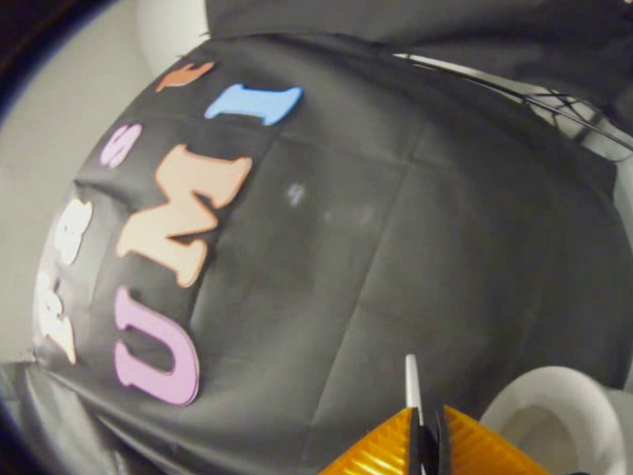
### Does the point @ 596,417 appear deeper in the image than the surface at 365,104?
No.

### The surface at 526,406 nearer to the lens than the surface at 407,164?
Yes.

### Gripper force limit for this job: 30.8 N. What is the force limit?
30.8 N

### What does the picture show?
A gripper with orange fingers is over a dark cloth with colorful letters on it, and a white round-rimmed object sits at the lower right.

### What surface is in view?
A creased black cloth or sheet covers most of the view.

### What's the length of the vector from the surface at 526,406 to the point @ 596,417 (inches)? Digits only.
4.3

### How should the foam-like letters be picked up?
Grip them gently by the edges so they don't bend or tear.

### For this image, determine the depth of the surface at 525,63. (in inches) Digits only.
27.1

